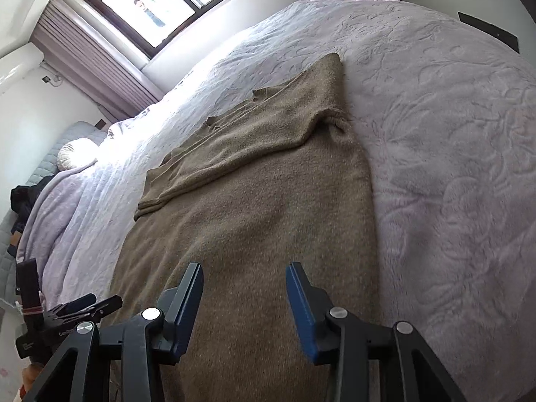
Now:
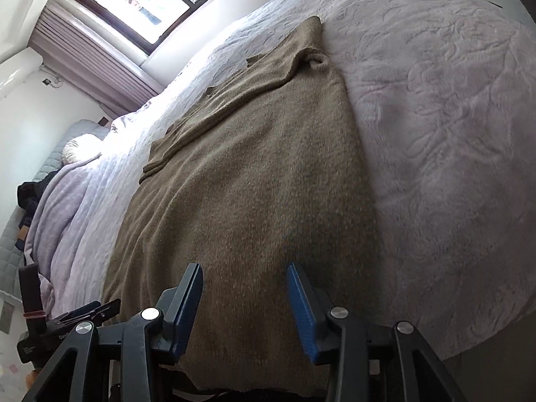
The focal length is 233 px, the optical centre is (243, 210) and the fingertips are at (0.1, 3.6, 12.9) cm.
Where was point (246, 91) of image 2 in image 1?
[253, 147]
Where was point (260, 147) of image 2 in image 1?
[268, 243]
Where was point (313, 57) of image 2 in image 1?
[334, 122]
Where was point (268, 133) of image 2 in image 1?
[277, 224]
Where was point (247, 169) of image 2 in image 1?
[252, 269]
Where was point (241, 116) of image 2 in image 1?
[247, 184]
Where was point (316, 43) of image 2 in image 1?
[338, 99]
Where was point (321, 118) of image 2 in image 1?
[339, 229]
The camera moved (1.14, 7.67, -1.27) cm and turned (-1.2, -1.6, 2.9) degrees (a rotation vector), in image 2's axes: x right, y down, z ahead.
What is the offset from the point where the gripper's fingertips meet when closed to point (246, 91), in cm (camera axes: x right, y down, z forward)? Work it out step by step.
Same point in image 1: (253, 147)
Lens distortion: too large to triangulate
Depth: about 27.4 cm
Right of the camera: about 0.4 cm
Down from the camera: about -15.5 cm
Offset = (right, down, depth) - fingertips = (0.4, -15.5, 27.4) - (0.1, 3.6, 12.9) = (0.3, -19.1, 14.5) cm
Between the fingers? no
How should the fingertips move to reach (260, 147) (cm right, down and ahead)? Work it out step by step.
Same point in image 1: (268, 243)
Lens distortion: small
With the camera's turn undone = (268, 243) rotated by (1.2, 1.6, -2.9) degrees = (276, 237)
Shift in y = 237 - 147 = 90 px
Pixels from centre = 237 - 210 = 27 px
Depth = (focal length * move down - pixels from centre * move ahead) / shift = (233 * 7.67 - 27 * (-1.27)) / 90 = (1787.11 - (-34.29)) / 90 = 1821.4 / 90 = 20.2 cm
Right of the camera = (x - centre x) * depth / focal length = (260 - 243) * 20.2 / 233 = 1.5 cm
Down from the camera = (y - centre y) * depth / focal length = (147 - 210) * 20.2 / 233 = -5.5 cm
Offset = (right, down, depth) - fingertips = (1.5, -5.5, 20.2) - (0.1, 3.6, 12.9) = (1.4, -9.1, 7.3) cm
Between the fingers? no
